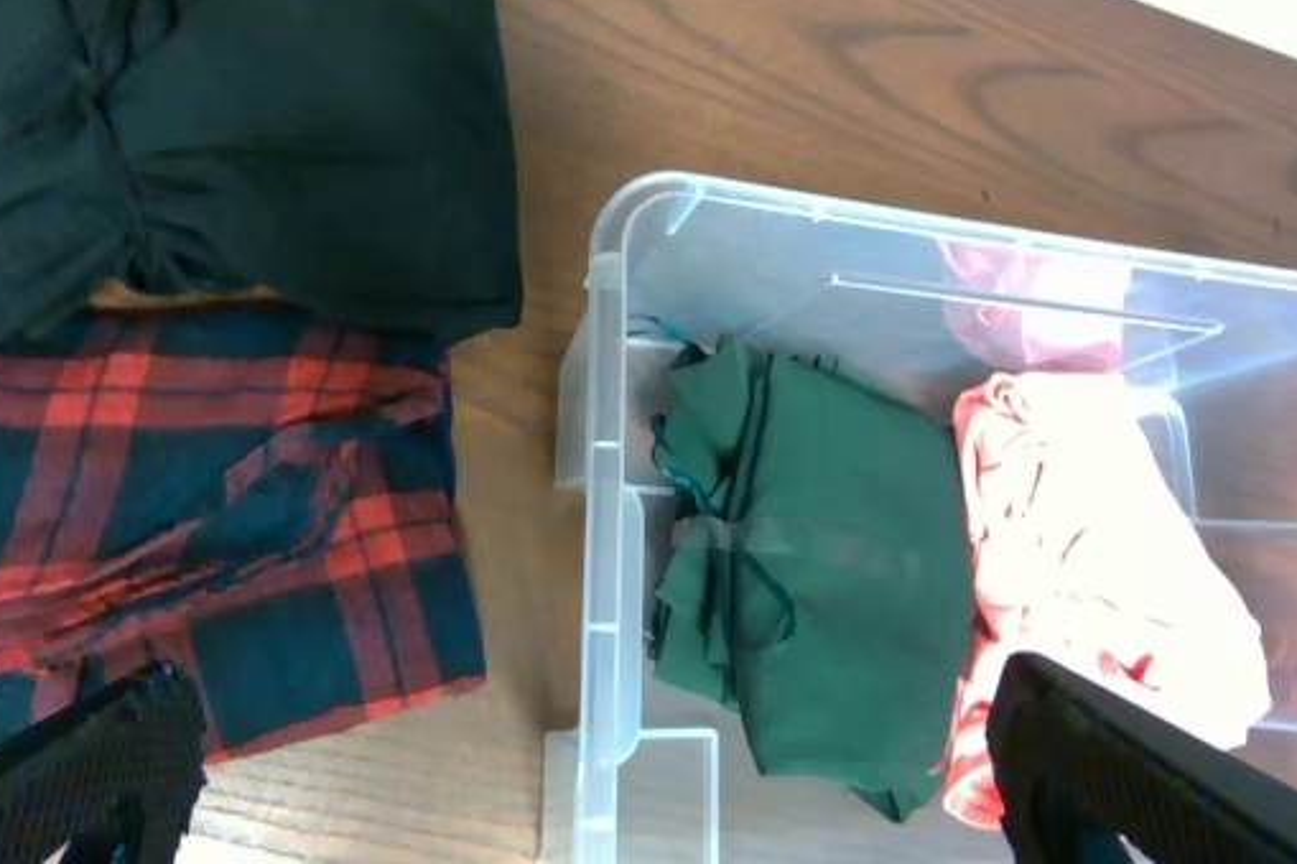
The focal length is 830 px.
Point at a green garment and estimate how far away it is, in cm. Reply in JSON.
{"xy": [814, 610], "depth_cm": 32.0}
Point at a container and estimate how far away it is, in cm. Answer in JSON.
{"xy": [916, 294], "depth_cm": 32.4}
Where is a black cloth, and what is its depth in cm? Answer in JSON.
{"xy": [169, 115], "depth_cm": 30.3}
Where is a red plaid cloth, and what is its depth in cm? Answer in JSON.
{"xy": [192, 465], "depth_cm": 29.8}
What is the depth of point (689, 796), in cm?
35.4
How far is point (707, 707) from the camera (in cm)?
36.4
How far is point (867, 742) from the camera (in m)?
0.315
